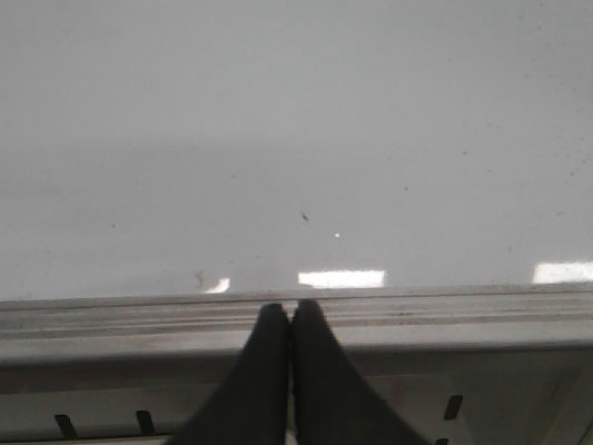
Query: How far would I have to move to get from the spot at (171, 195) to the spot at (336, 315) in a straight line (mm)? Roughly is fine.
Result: about 69 mm
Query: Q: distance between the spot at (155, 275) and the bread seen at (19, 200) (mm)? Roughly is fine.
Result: no bread in view
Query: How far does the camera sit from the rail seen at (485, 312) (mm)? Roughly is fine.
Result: about 177 mm
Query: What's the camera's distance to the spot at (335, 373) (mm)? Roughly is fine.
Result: about 85 mm
